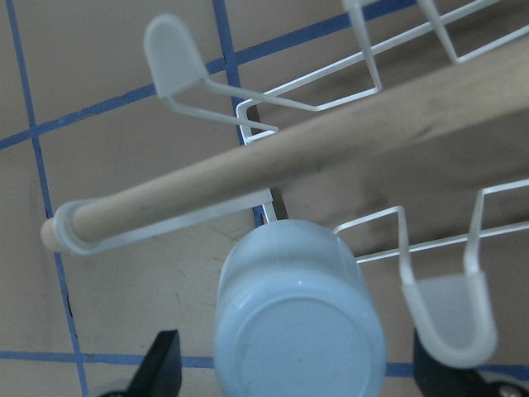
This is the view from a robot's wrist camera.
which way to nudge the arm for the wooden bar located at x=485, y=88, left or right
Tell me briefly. Should be right.
